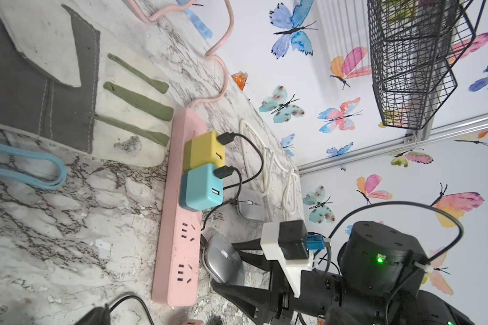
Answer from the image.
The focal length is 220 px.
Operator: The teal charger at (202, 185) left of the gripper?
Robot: yes
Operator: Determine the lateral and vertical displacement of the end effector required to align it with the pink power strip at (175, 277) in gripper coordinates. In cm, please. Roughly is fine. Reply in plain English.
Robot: Go 4 centimeters left and 9 centimeters down.
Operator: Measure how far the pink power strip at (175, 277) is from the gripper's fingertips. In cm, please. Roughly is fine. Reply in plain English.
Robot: approx 14 centimeters
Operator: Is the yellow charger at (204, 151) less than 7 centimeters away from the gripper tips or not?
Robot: no
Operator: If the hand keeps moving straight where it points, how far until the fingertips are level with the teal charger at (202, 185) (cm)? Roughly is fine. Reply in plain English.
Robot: That'd be 15 centimeters.
